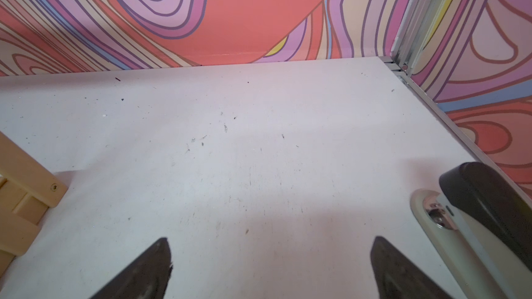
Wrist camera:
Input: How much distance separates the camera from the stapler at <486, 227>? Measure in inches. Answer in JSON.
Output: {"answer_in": 5.3}
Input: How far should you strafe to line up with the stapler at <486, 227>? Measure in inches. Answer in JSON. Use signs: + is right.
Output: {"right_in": 5.5}
